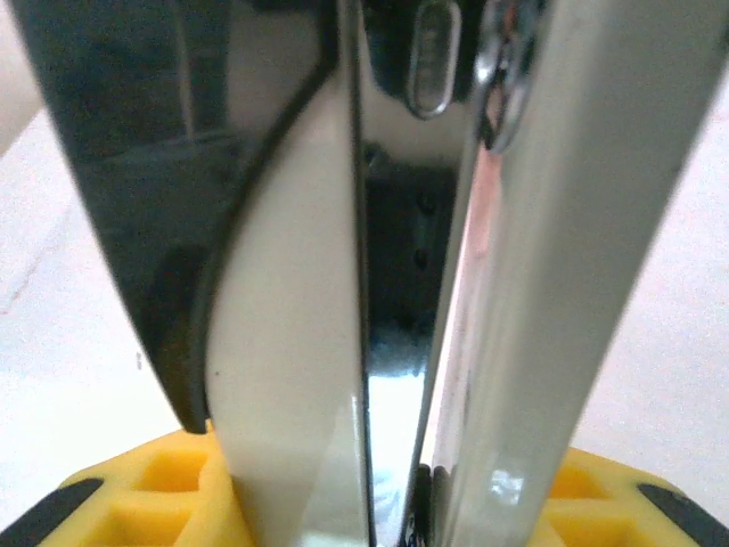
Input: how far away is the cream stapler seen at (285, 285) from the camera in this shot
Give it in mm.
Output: The cream stapler seen at (285, 285) sits 49 mm from the camera.
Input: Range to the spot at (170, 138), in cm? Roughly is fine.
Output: The spot at (170, 138) appears at a camera distance of 4 cm.
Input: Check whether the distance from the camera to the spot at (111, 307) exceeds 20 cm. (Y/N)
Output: Y
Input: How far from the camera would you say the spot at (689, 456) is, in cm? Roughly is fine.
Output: The camera is separated from the spot at (689, 456) by 16 cm.
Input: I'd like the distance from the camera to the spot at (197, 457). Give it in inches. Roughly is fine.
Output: Along the camera's viewing axis, the spot at (197, 457) is 3 in out.
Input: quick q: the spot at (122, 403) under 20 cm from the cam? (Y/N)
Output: N
